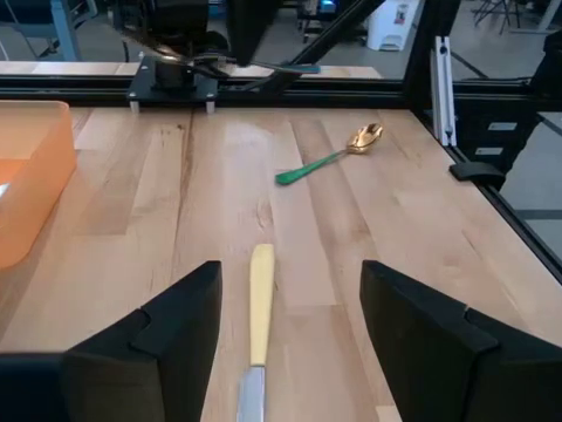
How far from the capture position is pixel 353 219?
0.376m

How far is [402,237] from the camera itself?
1.189 feet

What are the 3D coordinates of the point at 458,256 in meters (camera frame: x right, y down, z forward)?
(0.159, 0.041, 0.349)

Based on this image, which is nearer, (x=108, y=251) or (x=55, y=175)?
(x=108, y=251)

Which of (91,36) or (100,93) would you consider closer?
(100,93)

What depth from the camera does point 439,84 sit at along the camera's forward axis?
0.516 m

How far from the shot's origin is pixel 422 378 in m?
0.075

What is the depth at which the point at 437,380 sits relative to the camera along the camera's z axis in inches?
2.77

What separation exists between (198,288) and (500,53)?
3.792 meters

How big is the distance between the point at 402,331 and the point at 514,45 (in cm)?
414.8

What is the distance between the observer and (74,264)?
0.994 feet

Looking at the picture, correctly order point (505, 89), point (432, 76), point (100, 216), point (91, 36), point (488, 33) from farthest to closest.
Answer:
point (488, 33)
point (91, 36)
point (505, 89)
point (432, 76)
point (100, 216)

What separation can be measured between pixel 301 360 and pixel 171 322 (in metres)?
0.210

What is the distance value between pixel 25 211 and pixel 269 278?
0.209m

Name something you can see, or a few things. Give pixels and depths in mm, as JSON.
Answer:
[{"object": "yellow-handled knife", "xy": [260, 307], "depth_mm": 286}]

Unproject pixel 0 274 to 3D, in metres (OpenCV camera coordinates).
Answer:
(-0.225, 0.051, 0.287)

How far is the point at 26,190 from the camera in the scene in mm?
298

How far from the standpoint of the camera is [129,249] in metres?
0.321
